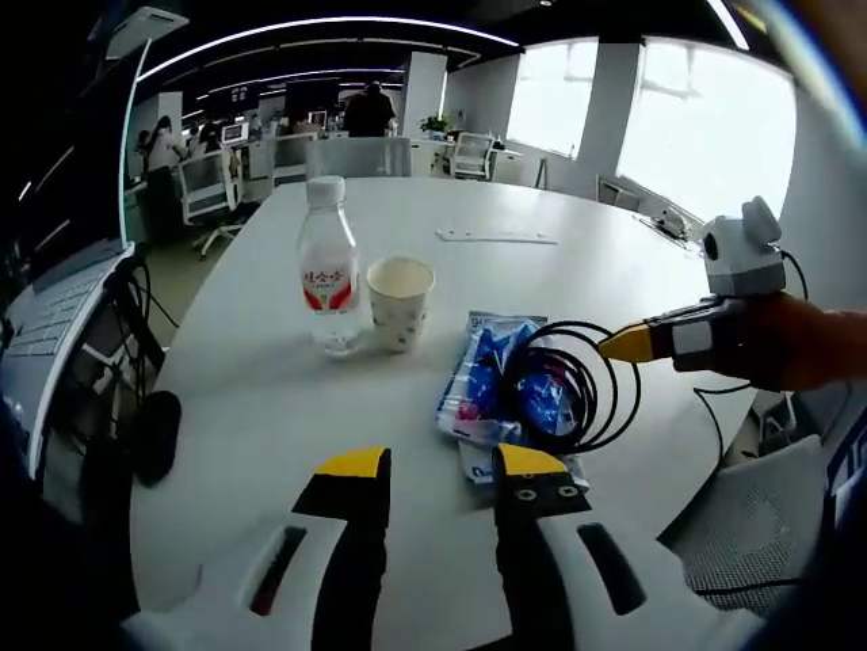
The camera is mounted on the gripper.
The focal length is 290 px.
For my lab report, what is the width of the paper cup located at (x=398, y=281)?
4.9 cm

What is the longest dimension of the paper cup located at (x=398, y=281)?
10.0 cm

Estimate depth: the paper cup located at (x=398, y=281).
30.4 cm

